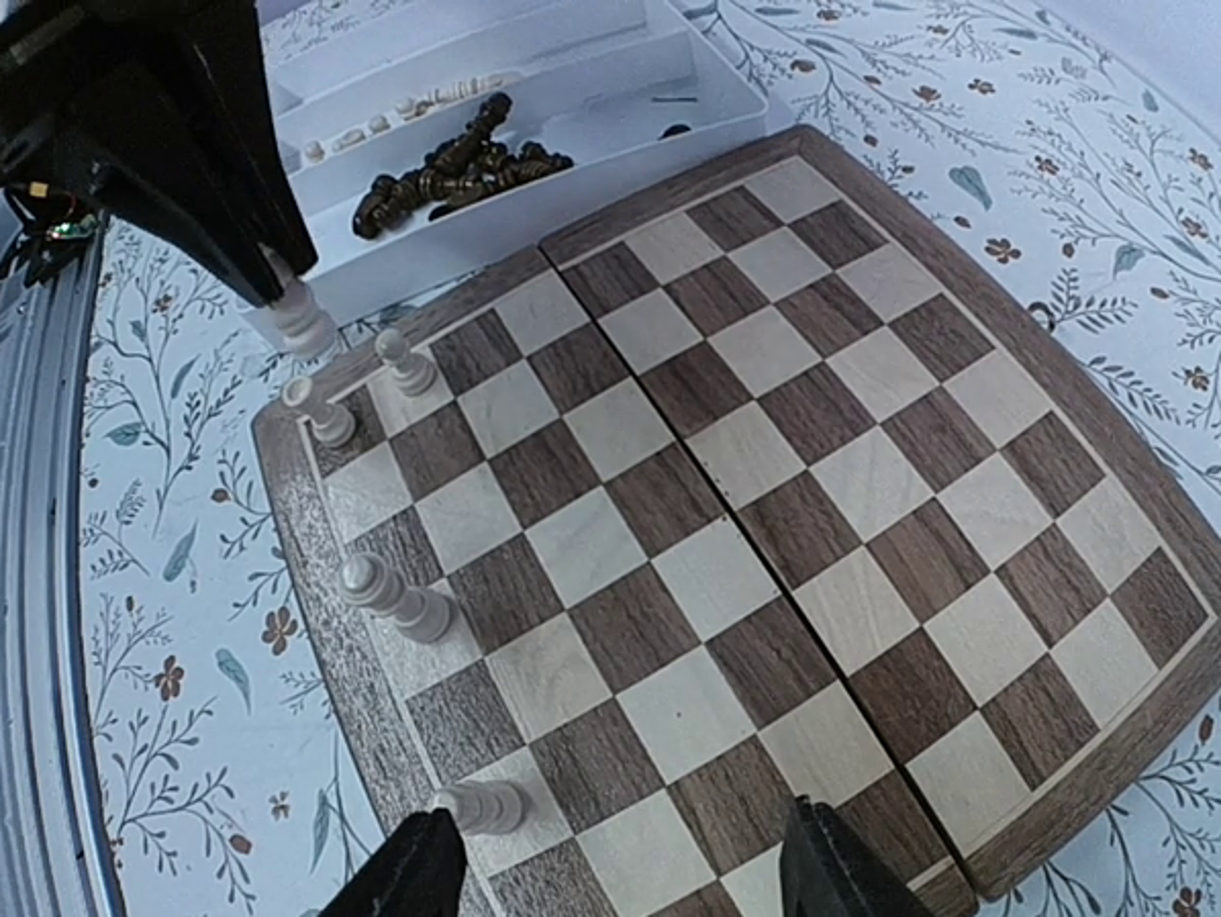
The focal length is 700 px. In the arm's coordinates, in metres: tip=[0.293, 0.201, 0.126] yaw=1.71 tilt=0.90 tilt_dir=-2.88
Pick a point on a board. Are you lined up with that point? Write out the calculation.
Board: pixel (778, 519)
Going straight down, the gripper lands at: (669, 820)
Offset right in the picture ≈ 0.037 m
Offset up in the picture ≈ 0.088 m
Picture right, in the arm's axes = (cos(yaw), sin(yaw)) = (cos(1.71), sin(1.71)) = (-0.139, 0.990)
Picture up, in the arm's axes = (-sin(yaw), cos(yaw)) = (-0.990, -0.139)
Move = offset right × picture right + offset up × picture up = 0.037 × (-0.139, 0.990) + 0.088 × (-0.990, -0.139) = (-0.092, 0.024) m
New position = tip + move = (0.293, 0.201) + (-0.092, 0.024) = (0.201, 0.225) m
Distance to move = √((-0.092)² + 0.024²) = 0.095 m
Lined up (within 0.02 m)? 0.095 ≥ 0.02, so no
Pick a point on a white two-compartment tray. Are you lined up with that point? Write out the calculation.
White two-compartment tray: pixel (611, 72)
Going straight down, the gripper lands at: (669, 820)
Offset right in the picture ≈ -0.011 m
Offset up in the picture ≈ 0.360 m
Picture right, in the arm's axes = (cos(yaw), sin(yaw)) = (cos(1.71), sin(1.71)) = (-0.139, 0.990)
Picture up, in the arm's axes = (-sin(yaw), cos(yaw)) = (-0.990, -0.139)
Move = offset right × picture right + offset up × picture up = -0.011 × (-0.139, 0.990) + 0.360 × (-0.990, -0.139) = (-0.355, -0.061) m
New position = tip + move = (0.293, 0.201) + (-0.355, -0.061) = (-0.062, 0.140) m
Distance to move = √((-0.355)² + (-0.061)²) = 0.360 m
Lined up (within 0.02 m)? 0.360 ≥ 0.02, so no
